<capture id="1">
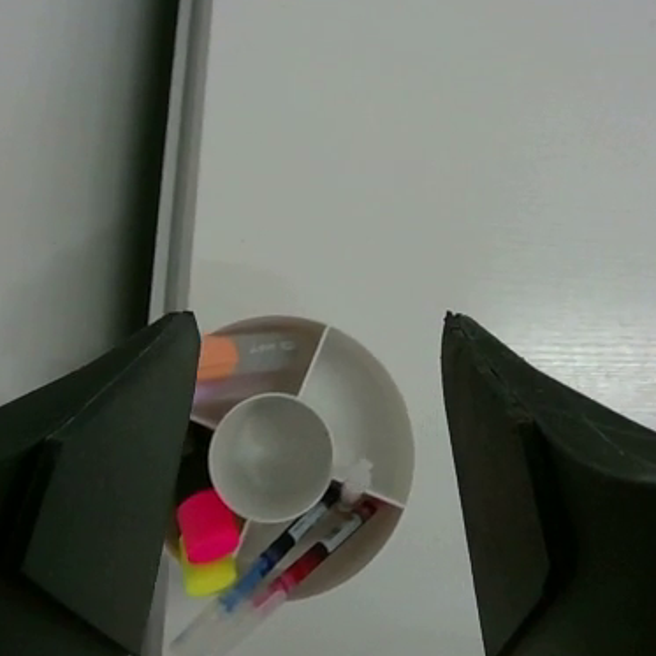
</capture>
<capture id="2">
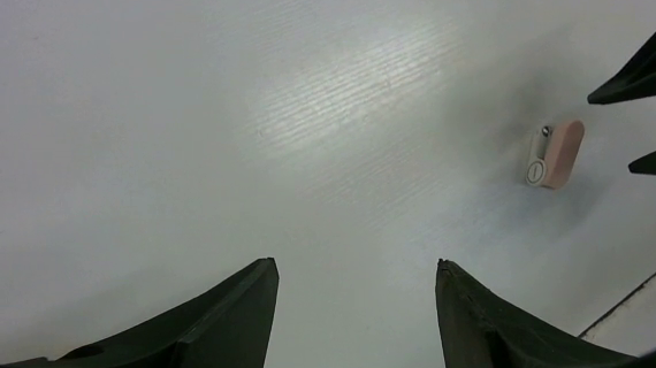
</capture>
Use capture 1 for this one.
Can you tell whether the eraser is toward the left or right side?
left

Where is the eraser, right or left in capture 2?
right

